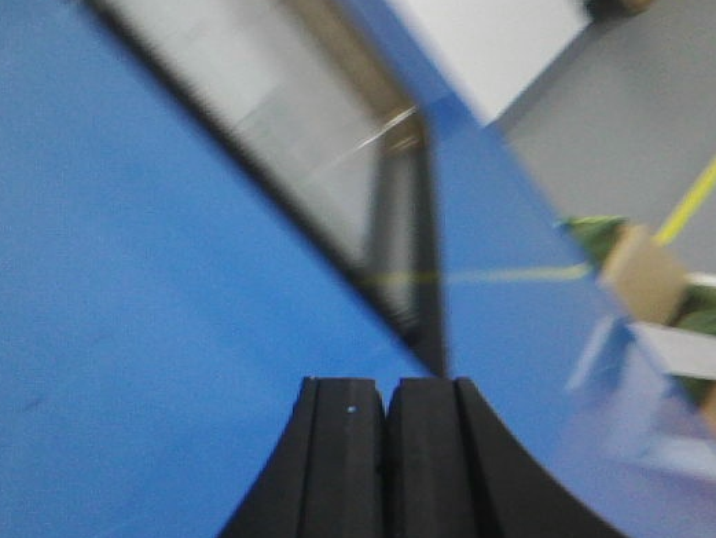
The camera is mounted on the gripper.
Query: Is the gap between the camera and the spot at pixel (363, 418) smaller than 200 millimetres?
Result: Yes
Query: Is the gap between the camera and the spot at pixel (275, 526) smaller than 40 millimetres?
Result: No
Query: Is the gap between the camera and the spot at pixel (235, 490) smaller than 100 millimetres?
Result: No
